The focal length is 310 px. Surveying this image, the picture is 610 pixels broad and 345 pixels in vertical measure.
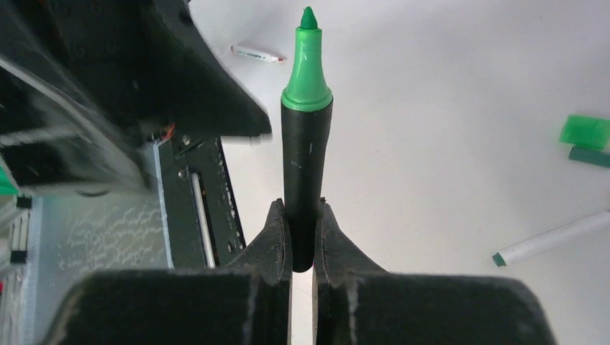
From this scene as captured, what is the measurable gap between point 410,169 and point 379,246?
0.287 feet

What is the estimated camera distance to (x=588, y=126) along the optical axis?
10.31 inches

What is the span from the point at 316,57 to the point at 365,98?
305 millimetres

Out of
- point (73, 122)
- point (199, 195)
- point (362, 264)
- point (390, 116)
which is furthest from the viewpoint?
point (199, 195)

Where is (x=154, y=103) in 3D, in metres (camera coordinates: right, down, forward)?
(-0.089, -0.040, 0.179)

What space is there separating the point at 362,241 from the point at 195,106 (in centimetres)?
23.3

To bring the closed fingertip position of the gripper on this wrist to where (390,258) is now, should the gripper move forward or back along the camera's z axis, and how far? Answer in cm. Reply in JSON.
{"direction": "forward", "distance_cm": 16.6}

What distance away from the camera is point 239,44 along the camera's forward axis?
1.695 ft

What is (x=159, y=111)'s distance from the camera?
0.182 meters

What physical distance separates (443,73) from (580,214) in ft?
0.614

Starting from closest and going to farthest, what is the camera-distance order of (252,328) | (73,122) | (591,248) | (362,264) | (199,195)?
1. (252,328)
2. (362,264)
3. (73,122)
4. (591,248)
5. (199,195)

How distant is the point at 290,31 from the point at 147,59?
343mm

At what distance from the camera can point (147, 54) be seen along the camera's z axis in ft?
0.560

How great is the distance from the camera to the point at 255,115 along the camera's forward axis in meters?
0.140

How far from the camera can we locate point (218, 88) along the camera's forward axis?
147 millimetres

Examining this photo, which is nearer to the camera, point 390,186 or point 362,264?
point 362,264

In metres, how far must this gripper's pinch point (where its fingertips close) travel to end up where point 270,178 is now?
0.265

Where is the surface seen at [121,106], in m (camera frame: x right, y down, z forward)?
(-0.098, -0.035, 0.163)

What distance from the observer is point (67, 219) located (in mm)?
595

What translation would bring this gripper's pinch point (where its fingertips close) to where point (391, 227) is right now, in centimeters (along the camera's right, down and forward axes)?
(8.9, 4.0, 17.4)

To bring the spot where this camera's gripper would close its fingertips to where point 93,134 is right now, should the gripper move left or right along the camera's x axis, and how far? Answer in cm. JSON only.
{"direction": "left", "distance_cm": 7.2}

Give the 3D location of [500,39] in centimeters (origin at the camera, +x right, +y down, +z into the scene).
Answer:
(20.6, -14.2, 32.8)

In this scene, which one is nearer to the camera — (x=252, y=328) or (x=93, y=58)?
(x=252, y=328)

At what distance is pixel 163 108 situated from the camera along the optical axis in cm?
18.4

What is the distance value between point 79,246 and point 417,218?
58.0 cm

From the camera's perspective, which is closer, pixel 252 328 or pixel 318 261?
pixel 252 328

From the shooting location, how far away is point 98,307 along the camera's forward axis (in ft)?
0.105
